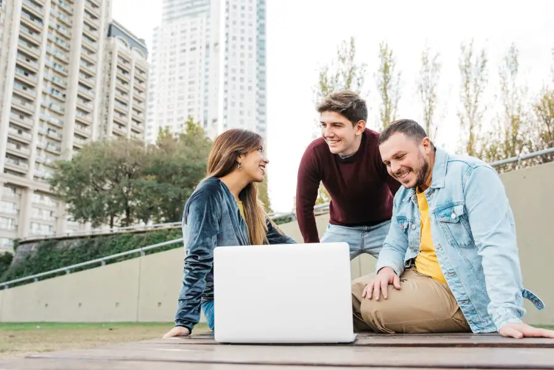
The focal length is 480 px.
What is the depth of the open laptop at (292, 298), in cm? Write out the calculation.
Endpoints: (214, 292), (351, 292)
True size: about 37.4 cm
Size in pixels = 351 - 214 = 137 px
Depth = focal length * true size / size in pixels = 480 * 37.4 / 137 = 131.0 cm
